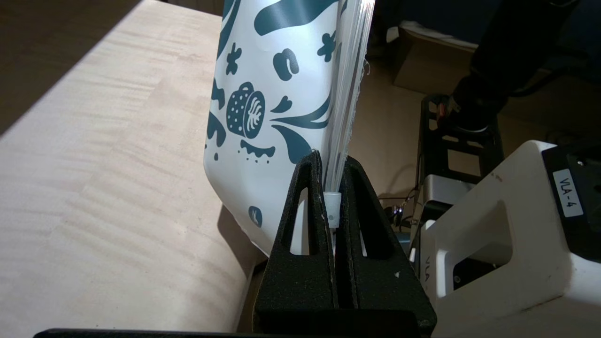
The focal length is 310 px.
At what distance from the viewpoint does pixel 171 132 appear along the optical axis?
0.265 m

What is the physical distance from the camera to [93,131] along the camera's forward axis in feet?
0.834

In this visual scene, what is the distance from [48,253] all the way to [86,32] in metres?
0.243

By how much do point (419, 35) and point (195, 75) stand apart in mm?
1159

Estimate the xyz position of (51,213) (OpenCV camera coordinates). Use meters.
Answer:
(-0.173, 0.029, 0.212)

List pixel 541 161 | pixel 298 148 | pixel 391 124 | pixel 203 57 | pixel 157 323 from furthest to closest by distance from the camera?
pixel 391 124 > pixel 203 57 > pixel 541 161 > pixel 157 323 > pixel 298 148

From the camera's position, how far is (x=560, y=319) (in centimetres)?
21.8

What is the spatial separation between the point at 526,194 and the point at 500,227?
0.266 ft

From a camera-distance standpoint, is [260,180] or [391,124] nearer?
[260,180]

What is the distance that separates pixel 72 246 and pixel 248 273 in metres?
0.118

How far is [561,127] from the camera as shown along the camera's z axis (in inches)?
59.61

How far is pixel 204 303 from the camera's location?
200 millimetres

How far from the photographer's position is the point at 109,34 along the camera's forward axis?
32.4 cm

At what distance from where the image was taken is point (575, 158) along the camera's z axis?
0.772 ft

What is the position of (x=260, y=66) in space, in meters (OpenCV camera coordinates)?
(-0.018, -0.047, 0.137)

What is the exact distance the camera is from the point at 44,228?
0.675ft

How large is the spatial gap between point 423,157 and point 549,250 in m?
0.342

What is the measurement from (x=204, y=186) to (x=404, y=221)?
17.88 inches

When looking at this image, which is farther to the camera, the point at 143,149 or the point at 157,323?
the point at 143,149

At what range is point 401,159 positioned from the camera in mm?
1271

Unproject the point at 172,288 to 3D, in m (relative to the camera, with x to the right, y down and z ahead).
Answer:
(-0.083, 0.076, 0.198)

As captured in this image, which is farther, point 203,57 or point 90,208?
point 203,57

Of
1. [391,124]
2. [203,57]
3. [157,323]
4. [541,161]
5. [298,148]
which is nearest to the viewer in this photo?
[298,148]
